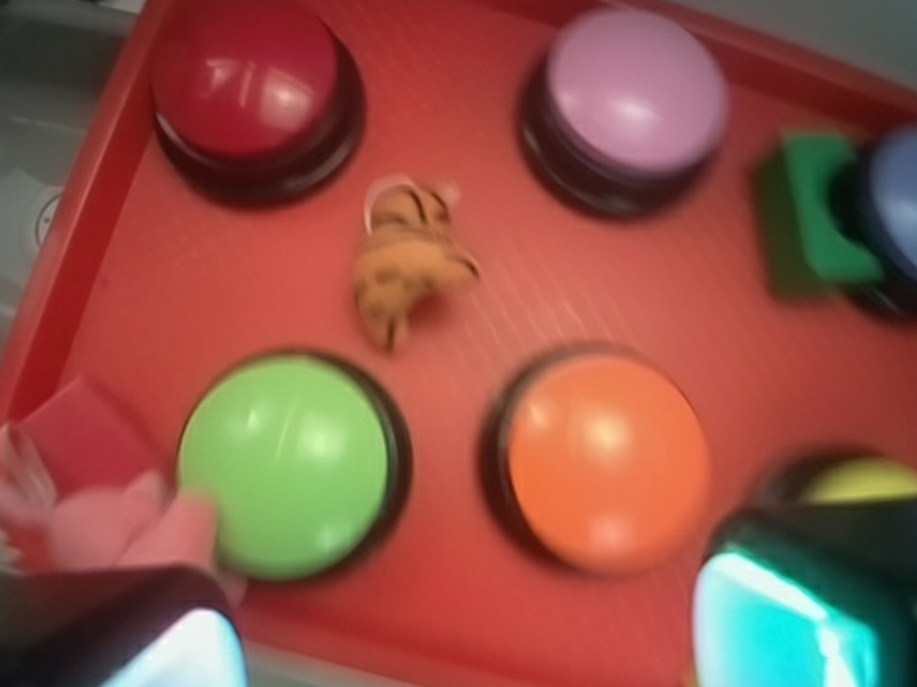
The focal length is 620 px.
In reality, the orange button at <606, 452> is 2.8 inches wide.
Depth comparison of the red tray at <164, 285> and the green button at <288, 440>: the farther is the red tray.
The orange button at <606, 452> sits 8.5 inches from the camera.
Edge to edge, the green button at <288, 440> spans 2.5 inches.
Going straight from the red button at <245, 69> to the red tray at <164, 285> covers 3.5 inches.
